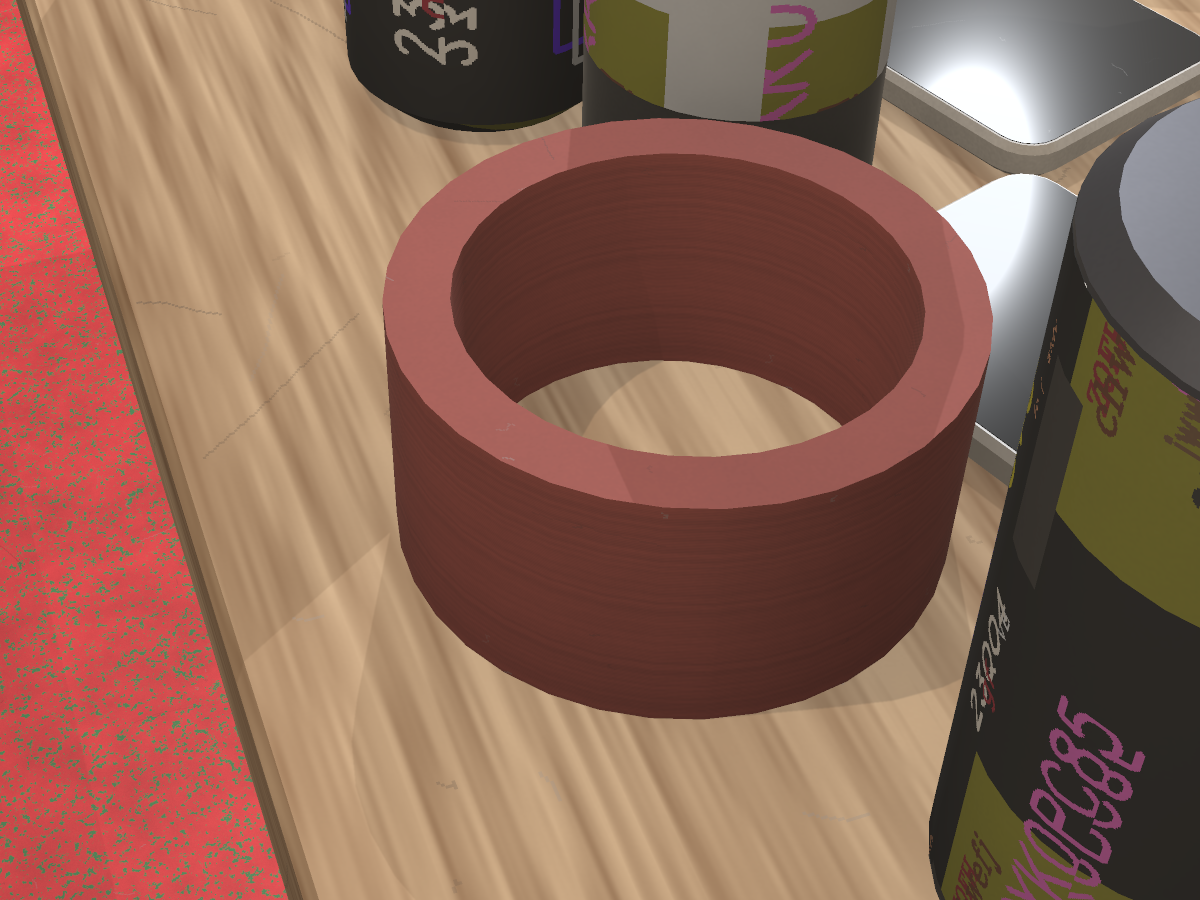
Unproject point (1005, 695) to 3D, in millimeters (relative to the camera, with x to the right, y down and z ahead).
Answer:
(51, 31, 248)

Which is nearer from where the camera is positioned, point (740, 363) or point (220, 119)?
point (740, 363)

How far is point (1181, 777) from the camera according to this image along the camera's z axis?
22.8 centimetres

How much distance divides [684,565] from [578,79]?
16.6 centimetres

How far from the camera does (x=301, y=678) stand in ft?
1.042

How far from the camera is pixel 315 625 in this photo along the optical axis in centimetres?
32.6

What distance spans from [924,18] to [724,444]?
14.4 centimetres

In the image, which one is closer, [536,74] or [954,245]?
[954,245]

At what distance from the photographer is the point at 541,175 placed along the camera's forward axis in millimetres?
337

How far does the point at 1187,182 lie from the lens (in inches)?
8.43

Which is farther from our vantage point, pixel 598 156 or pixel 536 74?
pixel 536 74

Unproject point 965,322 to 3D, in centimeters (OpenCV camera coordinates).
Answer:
(5.8, -2.0, 31.1)

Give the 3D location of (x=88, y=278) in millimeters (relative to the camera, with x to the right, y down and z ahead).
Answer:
(-449, -151, 1726)

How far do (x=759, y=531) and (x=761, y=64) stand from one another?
0.108 m

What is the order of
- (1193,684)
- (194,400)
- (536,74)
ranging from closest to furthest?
(1193,684)
(194,400)
(536,74)

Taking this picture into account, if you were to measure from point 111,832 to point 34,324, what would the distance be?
0.541 metres

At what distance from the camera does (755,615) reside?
0.298 meters

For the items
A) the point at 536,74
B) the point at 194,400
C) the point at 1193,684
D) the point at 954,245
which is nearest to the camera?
the point at 1193,684

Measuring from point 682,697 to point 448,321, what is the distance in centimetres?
7.0

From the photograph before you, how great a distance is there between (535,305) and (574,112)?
0.095 m

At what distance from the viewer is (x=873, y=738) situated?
0.312m

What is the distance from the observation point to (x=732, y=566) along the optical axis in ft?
0.948

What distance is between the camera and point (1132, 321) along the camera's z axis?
0.662 feet
